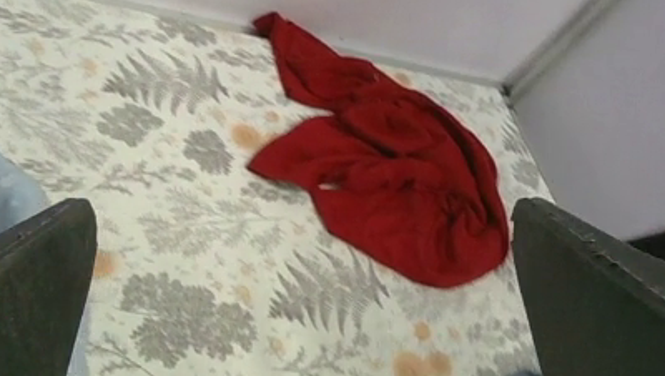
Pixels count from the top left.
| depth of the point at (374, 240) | 32 in. |
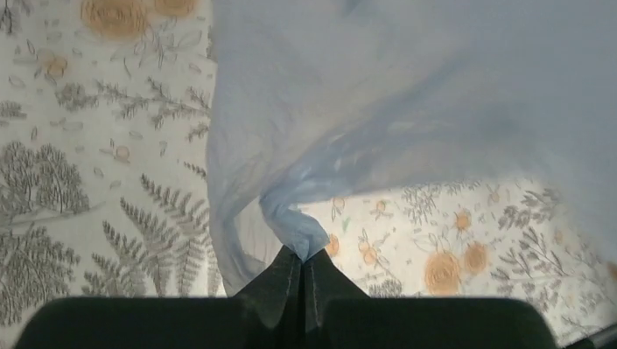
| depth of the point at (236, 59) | 10 in. |
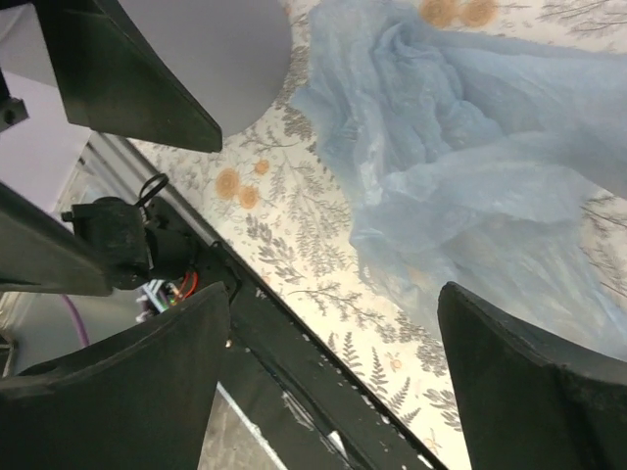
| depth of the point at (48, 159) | 27 in. |
